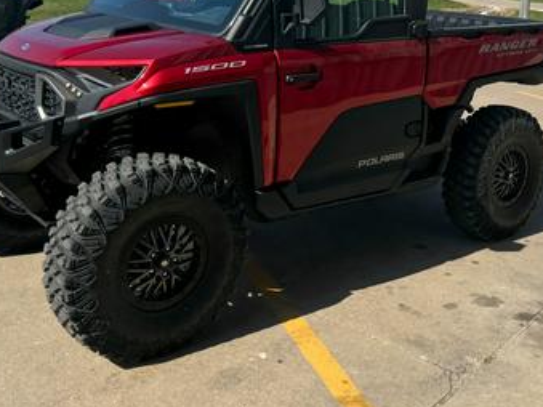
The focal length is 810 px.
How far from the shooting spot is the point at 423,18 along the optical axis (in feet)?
15.0

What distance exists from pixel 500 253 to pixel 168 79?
273 centimetres

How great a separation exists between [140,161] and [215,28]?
2.53ft

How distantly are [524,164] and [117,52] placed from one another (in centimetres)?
307

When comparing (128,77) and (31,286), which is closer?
(128,77)

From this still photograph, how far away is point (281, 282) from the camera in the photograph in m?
4.80

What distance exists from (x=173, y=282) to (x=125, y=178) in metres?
0.59

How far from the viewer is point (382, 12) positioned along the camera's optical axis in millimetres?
4440

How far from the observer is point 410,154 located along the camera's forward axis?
4809 millimetres

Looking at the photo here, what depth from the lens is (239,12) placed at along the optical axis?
3.92m

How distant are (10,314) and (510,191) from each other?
3.29 meters

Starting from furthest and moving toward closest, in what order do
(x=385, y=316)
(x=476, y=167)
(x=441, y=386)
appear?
(x=476, y=167) > (x=385, y=316) > (x=441, y=386)

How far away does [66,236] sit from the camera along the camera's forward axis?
3603 millimetres

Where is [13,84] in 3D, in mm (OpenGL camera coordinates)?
(-1275, 596, -4134)

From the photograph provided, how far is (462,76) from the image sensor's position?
4943 millimetres

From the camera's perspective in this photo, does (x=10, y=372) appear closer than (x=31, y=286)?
Yes

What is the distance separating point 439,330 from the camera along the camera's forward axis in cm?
418

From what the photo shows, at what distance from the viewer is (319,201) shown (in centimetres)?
442

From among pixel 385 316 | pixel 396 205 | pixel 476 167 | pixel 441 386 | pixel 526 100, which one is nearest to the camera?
pixel 441 386

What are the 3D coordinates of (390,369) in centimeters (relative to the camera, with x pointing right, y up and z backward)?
(55, -77, -380)

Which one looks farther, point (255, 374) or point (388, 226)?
point (388, 226)

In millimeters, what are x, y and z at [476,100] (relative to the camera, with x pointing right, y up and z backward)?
(2766, 1393, -10733)

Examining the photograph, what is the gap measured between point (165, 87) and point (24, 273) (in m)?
1.79
